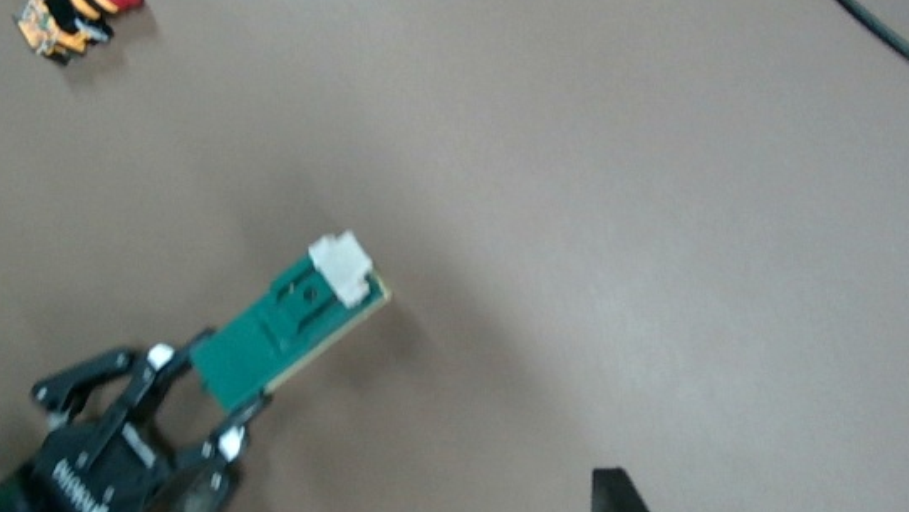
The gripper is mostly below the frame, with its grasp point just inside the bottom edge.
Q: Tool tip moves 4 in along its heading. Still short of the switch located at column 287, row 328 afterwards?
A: Yes.
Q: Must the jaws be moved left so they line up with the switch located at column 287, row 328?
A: Yes.
